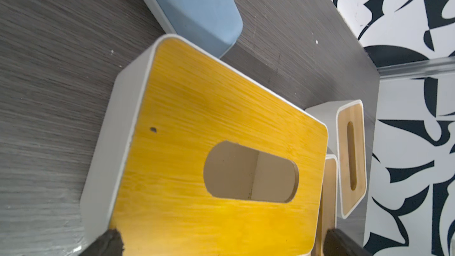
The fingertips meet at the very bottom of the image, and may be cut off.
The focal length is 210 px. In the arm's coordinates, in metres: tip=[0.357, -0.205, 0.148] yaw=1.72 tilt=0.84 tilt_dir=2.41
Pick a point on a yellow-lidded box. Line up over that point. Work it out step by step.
Yellow-lidded box: pixel (188, 119)
Spot straight below the gripper: (178, 217)
Offset right in the picture ≈ 0.006 m
Offset up in the picture ≈ 0.053 m
Picture right, in the arm's axes = (cos(yaw), sin(yaw)) = (cos(1.72), sin(1.72)) = (-0.149, 0.989)
Picture up, in the arm's axes = (-sin(yaw), cos(yaw)) = (-0.989, -0.149)
Move = offset right · picture right + offset up · picture up = 0.006 · (-0.149, 0.989) + 0.053 · (-0.989, -0.149) = (-0.053, -0.002) m
Target = tip + move = (0.357, -0.205) + (-0.053, -0.002) = (0.304, -0.207) m
Distance to move = √((-0.053)² + (-0.002)²) = 0.053 m
Lined up before moving (within 0.02 m)? 0.053 ≥ 0.02, so no
